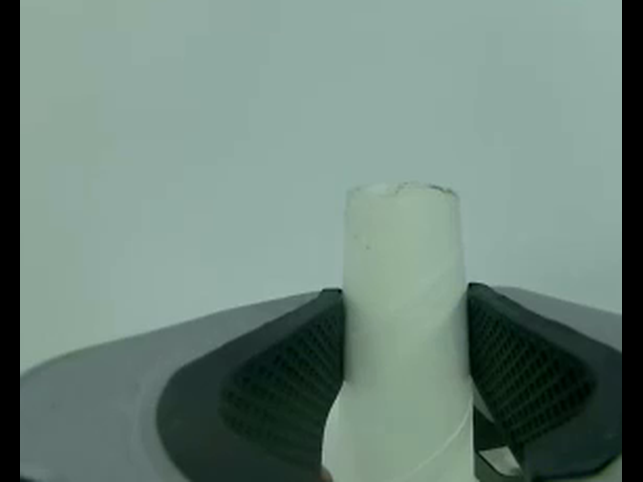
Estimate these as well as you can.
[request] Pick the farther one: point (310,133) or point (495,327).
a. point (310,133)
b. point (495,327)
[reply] a. point (310,133)
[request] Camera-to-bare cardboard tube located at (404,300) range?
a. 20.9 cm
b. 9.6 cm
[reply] b. 9.6 cm
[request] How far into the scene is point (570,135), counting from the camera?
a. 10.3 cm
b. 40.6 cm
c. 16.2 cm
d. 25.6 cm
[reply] d. 25.6 cm
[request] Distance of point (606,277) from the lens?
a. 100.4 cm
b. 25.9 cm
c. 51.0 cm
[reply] b. 25.9 cm
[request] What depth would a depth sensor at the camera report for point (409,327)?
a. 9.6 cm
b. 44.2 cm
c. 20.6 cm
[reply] a. 9.6 cm
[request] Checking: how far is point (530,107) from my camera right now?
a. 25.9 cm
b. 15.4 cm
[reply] a. 25.9 cm
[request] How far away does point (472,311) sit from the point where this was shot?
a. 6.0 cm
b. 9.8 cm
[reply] b. 9.8 cm
